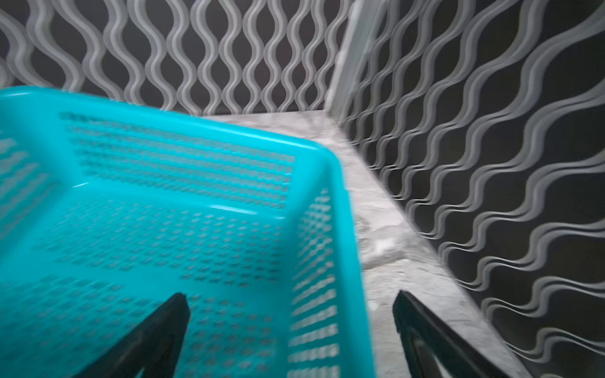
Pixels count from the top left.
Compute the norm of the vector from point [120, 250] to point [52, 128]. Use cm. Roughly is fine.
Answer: 14 centimeters
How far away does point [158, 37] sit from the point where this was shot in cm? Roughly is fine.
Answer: 37 centimeters
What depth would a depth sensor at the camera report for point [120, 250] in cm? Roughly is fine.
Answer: 23 centimeters
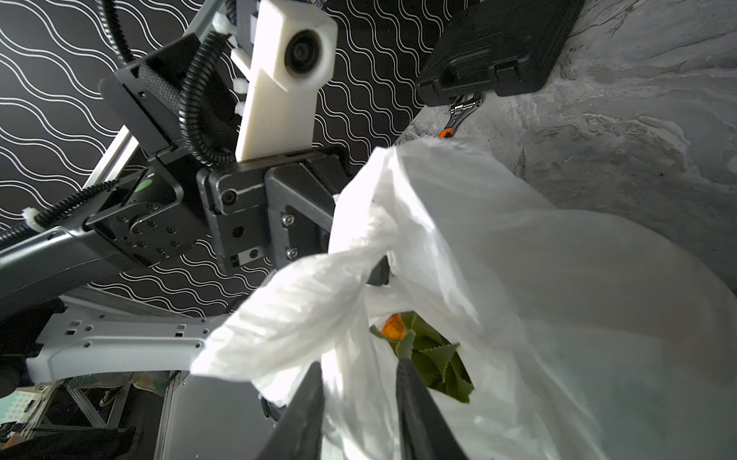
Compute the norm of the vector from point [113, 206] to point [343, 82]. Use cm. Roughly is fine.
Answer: 49 centimeters
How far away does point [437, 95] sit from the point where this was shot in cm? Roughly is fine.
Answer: 53 centimeters
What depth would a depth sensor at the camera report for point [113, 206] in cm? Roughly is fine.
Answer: 19 centimeters
